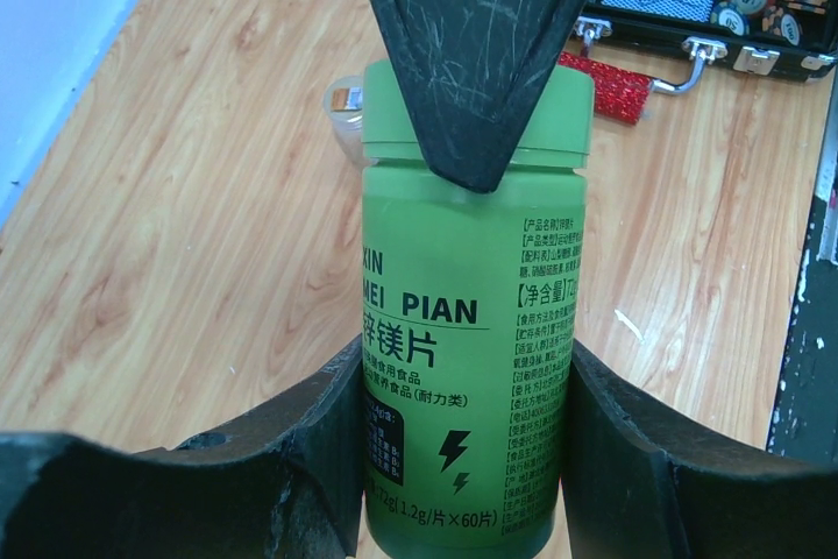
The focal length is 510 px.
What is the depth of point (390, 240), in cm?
9.6
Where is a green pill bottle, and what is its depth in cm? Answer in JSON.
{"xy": [471, 255], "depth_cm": 9.2}
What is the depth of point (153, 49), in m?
0.53
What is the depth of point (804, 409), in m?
0.36
